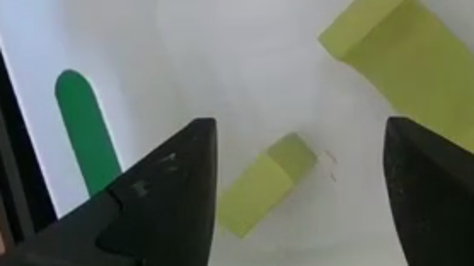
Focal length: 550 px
- From the viewpoint of someone looking back toward the camera, is the lime bar left of the small lime cube @ [266, 185]?
= yes
- After a horizontal flip of the picture, would the lime bar sit further to the left or right than the small lime cube @ [266, 185]?
= left
- With scissors working down from the picture's top, which of the small lime cube @ [266, 185] or the lime bar do they reach first?
= the lime bar
